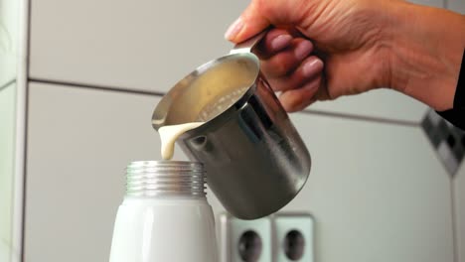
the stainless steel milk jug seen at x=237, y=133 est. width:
0.062 m
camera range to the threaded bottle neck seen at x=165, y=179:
0.517 m
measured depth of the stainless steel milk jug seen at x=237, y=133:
0.543 m
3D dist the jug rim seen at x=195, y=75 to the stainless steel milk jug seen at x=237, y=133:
0.060 m
